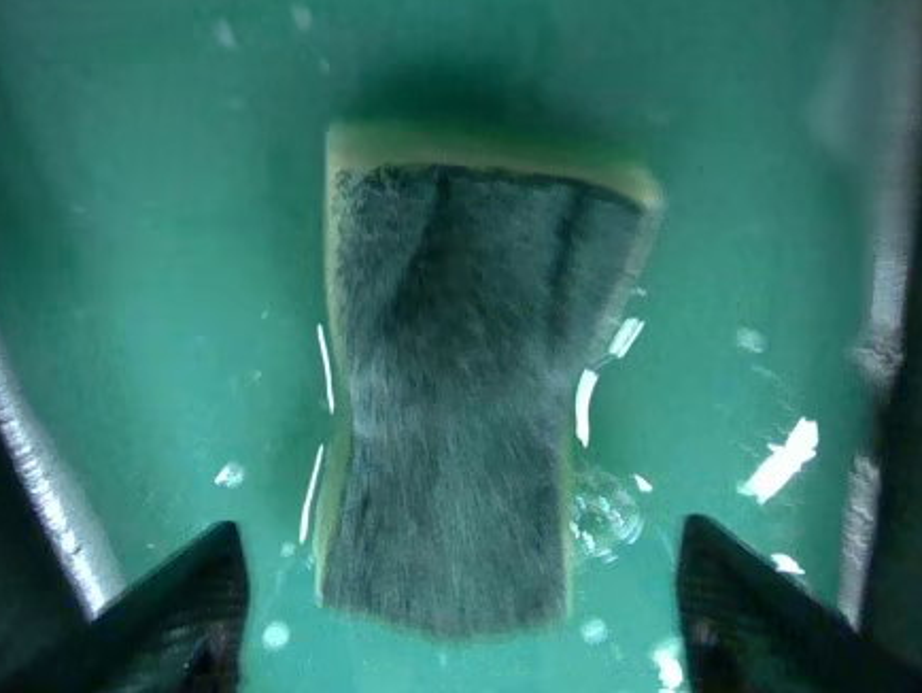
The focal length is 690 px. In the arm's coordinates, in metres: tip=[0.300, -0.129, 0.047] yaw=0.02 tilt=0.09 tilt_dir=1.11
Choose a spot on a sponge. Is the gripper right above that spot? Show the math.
Sponge: at (466, 353)
Where the gripper would land: (455, 439)
Error right in the picture: about 0.001 m
Error up in the picture: about 0.017 m
Picture right, in the arm's axes = (cos(yaw), sin(yaw)) = (cos(0.02), sin(0.02)) = (1.000, 0.020)
Picture up, in the arm's axes = (-sin(yaw), cos(yaw)) = (-0.020, 1.000)
Move = error right * picture right + error up * picture up = 0.001 * (1.000, 0.020) + 0.017 * (-0.020, 1.000) = (0.001, 0.017) m
Target = tip + move = (0.300, -0.129) + (0.001, 0.017) = (0.301, -0.112) m
Length of the move = sqrt(0.001^2 + 0.017^2) = 0.017 m
Lined up (within 0.02 m)? 0.017 < 0.02, so yes
